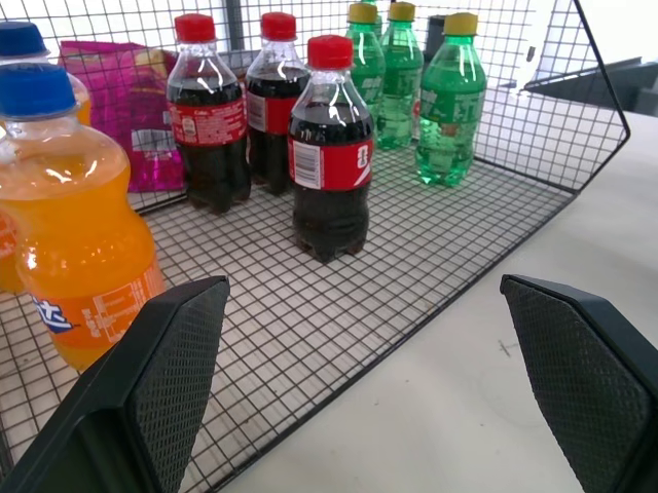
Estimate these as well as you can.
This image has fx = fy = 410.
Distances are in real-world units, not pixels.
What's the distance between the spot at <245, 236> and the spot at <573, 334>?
11.5 inches.
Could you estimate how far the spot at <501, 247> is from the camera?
13.2 inches.
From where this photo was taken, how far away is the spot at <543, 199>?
15.8 inches.
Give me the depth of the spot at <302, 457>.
7.3 inches.
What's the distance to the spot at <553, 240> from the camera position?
13.3 inches.
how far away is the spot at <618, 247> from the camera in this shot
13.1 inches.
